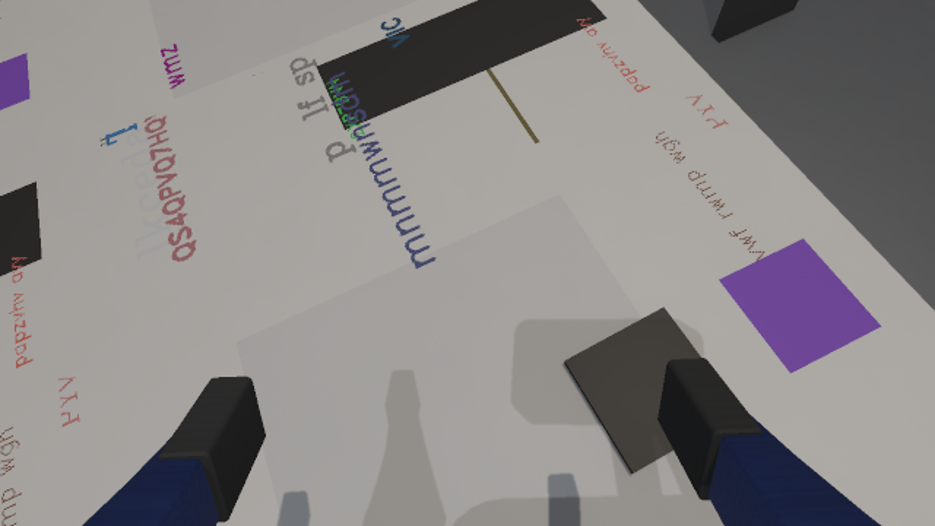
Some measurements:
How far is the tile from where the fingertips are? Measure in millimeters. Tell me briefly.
Distance is 120 millimetres.
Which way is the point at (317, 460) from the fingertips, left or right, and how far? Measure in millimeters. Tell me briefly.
Around 60 millimetres left.
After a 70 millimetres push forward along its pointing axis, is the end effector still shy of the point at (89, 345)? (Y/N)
Y.
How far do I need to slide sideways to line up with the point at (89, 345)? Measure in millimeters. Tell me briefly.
My estimate is 180 millimetres left.
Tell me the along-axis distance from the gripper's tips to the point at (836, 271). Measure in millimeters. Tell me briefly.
107 millimetres.
